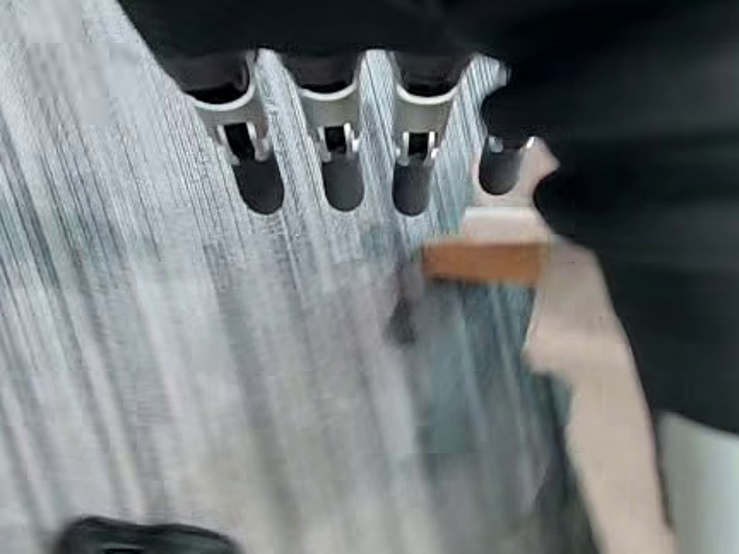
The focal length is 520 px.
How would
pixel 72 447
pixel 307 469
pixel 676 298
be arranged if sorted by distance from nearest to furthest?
pixel 676 298 → pixel 72 447 → pixel 307 469

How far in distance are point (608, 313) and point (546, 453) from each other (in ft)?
1.525

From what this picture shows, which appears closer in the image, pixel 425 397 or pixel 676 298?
pixel 676 298

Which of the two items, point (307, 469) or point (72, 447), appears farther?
point (307, 469)

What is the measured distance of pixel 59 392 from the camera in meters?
0.531

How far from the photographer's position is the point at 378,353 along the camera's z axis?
0.678 m

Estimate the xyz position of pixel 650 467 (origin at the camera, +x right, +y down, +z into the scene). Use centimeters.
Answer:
(24.1, 16.2, 45.3)

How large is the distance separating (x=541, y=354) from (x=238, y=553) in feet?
1.424

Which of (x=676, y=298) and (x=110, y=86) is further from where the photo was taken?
(x=110, y=86)

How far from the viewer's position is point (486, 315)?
2.402 feet

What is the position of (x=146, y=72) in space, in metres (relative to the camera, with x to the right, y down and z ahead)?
(-0.228, -0.210, 0.521)

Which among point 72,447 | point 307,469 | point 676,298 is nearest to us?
point 676,298

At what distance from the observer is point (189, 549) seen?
1.983 ft

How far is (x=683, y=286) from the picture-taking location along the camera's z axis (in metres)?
0.063

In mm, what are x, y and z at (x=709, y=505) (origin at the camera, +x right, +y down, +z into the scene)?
(48, 32, 76)

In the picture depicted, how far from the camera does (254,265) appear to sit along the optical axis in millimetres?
598

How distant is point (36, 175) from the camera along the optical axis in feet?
1.641

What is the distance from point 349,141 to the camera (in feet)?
0.530

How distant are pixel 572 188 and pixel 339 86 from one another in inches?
3.40

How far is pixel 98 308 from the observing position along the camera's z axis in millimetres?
539

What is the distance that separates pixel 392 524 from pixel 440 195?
17.54 inches

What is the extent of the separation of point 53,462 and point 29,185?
0.278m

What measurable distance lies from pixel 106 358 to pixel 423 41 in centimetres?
55.7
